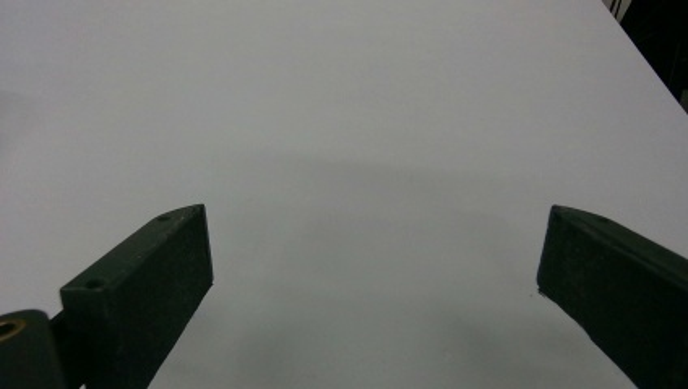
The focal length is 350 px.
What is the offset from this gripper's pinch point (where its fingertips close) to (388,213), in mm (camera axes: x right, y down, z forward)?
(9, 1, 27)

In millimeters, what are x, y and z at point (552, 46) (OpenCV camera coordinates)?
(137, -97, 229)

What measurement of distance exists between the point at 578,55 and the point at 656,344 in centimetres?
22.1

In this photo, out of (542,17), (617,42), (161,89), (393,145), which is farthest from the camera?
(542,17)

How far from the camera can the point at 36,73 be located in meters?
0.192

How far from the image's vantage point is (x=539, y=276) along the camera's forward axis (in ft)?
0.290

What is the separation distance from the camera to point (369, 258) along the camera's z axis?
0.126 m

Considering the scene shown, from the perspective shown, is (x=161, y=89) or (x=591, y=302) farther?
(x=161, y=89)

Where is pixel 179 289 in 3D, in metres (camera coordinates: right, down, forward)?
(-0.035, 0.021, 0.076)

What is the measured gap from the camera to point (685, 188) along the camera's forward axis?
152 millimetres

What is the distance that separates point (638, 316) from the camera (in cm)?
6.3

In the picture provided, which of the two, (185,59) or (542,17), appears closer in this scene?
(185,59)

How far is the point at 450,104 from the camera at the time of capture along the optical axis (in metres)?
0.185

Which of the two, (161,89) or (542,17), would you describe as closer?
(161,89)

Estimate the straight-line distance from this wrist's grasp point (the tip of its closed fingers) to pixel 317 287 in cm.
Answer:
3.1

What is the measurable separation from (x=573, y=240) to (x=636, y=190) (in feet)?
0.351

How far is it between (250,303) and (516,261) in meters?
0.094

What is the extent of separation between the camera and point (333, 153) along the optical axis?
16.0cm

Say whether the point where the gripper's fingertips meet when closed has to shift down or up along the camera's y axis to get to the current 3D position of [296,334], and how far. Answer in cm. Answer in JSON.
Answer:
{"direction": "down", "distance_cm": 3.7}

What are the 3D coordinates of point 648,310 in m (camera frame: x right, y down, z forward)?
(0.053, 0.020, 0.061)

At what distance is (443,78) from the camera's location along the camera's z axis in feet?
0.659

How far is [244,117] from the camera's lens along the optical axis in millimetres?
174

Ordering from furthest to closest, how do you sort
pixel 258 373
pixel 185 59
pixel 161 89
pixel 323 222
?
1. pixel 185 59
2. pixel 161 89
3. pixel 323 222
4. pixel 258 373

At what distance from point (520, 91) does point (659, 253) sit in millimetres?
153

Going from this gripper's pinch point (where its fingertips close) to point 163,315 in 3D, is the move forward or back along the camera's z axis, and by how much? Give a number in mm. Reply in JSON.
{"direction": "back", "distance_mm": 42}

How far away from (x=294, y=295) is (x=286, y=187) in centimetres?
4.8

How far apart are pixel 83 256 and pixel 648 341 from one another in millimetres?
157
